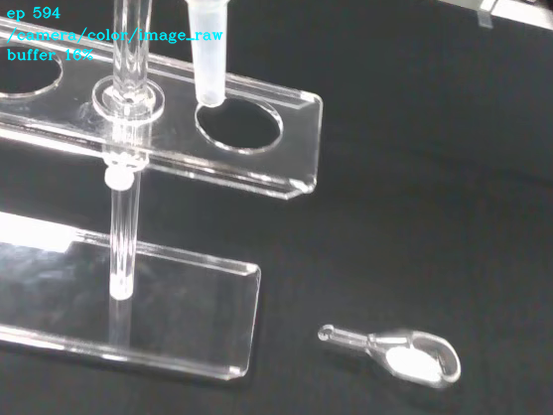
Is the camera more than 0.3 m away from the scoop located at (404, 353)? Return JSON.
{"answer": true}
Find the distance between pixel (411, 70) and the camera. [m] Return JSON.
{"answer_m": 0.73}
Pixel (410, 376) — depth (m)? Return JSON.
{"answer_m": 0.45}
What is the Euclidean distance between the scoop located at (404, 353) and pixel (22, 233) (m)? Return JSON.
{"answer_m": 0.30}
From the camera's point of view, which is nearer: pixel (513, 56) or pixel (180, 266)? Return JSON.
{"answer": "pixel (180, 266)"}
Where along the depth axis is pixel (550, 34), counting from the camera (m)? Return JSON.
{"answer_m": 0.87}
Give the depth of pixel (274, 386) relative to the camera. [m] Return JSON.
{"answer_m": 0.42}
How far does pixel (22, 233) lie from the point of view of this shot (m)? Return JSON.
{"answer_m": 0.46}
